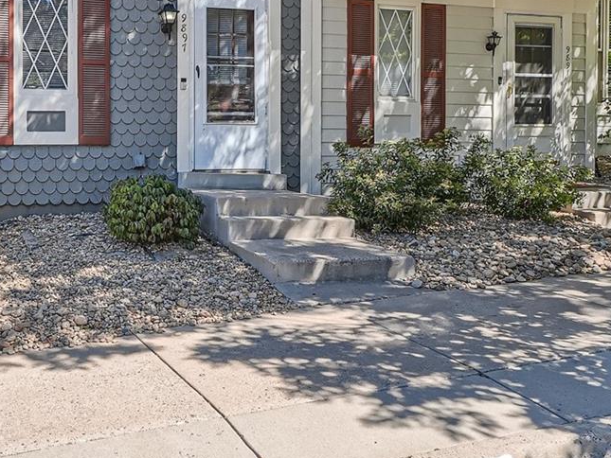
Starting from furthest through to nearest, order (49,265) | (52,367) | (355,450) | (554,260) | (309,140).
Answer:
(309,140)
(554,260)
(49,265)
(52,367)
(355,450)

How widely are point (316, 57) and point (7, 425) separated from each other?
21.8 ft

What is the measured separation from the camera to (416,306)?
574cm

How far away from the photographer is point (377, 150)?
8.17 m

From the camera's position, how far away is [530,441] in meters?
3.62

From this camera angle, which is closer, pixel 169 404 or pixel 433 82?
pixel 169 404

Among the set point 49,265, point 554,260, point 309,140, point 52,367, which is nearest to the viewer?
point 52,367

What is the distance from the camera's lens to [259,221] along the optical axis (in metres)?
7.07

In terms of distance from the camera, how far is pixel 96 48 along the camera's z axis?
25.0ft

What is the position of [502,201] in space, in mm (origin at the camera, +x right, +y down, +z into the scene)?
(2140, -380, 8489)

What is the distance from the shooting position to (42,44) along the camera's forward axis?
735 centimetres

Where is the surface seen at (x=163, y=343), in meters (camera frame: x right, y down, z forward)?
(-0.99, 0.78, 4.67)

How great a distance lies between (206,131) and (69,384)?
16.0ft

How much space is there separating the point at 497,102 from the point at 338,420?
7816 mm

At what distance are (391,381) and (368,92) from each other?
5.87m

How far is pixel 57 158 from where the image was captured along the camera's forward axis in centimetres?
762

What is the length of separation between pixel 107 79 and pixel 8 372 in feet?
15.1

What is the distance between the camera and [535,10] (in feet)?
35.0

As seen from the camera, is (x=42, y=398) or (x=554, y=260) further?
(x=554, y=260)

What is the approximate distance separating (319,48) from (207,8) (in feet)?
5.38

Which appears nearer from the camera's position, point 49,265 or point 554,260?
point 49,265

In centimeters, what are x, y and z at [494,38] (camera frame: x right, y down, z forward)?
(261, -279, 1028)

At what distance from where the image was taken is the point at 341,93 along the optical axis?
30.2ft
